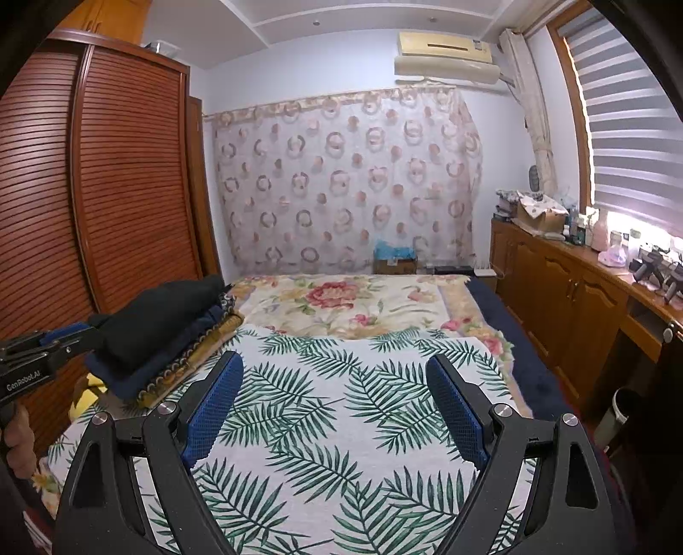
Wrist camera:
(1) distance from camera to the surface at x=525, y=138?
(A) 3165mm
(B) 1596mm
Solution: B
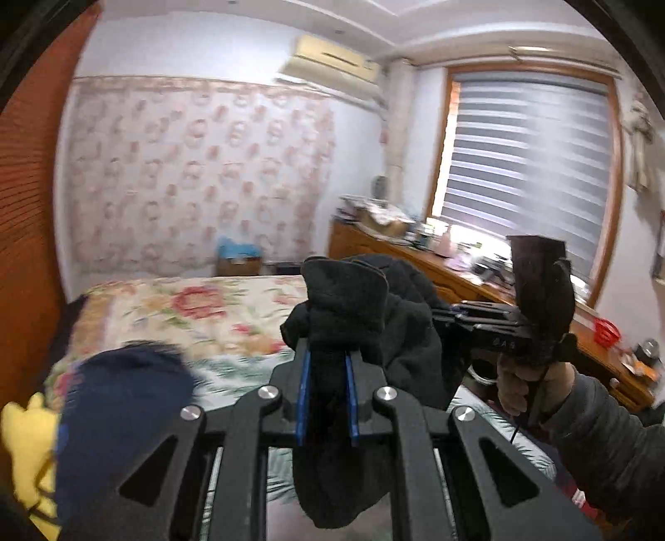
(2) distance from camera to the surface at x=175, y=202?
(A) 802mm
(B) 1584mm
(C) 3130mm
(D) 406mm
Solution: B
